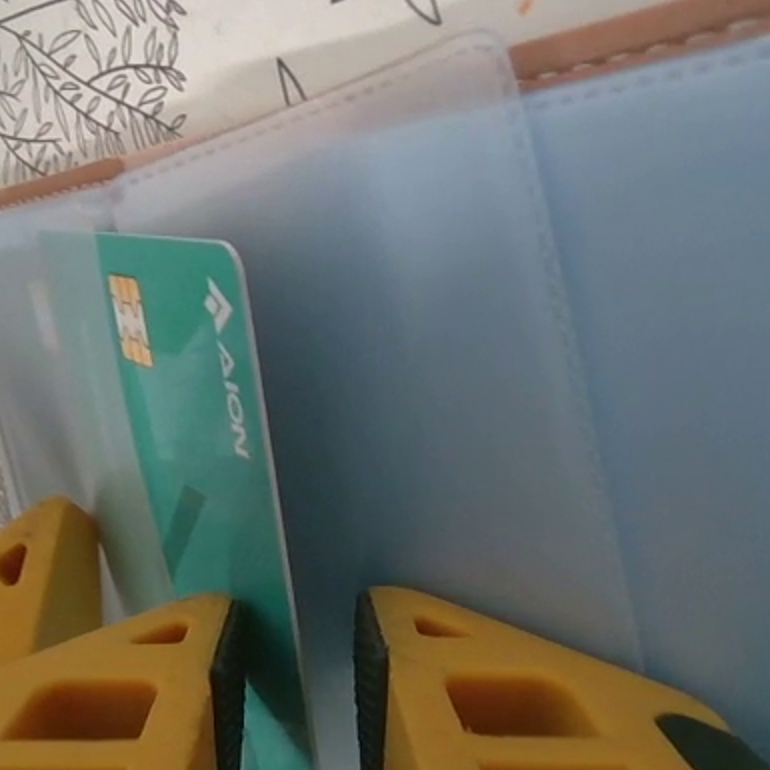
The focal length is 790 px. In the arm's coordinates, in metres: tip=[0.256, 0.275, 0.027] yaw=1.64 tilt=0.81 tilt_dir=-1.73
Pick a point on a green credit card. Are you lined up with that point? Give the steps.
Green credit card: at (185, 445)
Going straight down, the gripper lands at: (301, 629)
Error right in the picture ≈ -0.013 m
Error up in the picture ≈ 0.022 m
Picture right, in the arm's axes = (cos(yaw), sin(yaw)) = (cos(1.64), sin(1.64)) = (-0.069, 0.998)
Picture up, in the arm's axes = (-sin(yaw), cos(yaw)) = (-0.998, -0.069)
Move = error right × picture right + error up × picture up = -0.013 × (-0.069, 0.998) + 0.022 × (-0.998, -0.069) = (-0.021, -0.014) m
Target = tip + move = (0.256, 0.275) + (-0.021, -0.014) = (0.235, 0.261) m
Length of the move = √((-0.021)² + (-0.014)²) = 0.025 m
Lined up (within 0.02 m)? 0.025 ≥ 0.02, so no
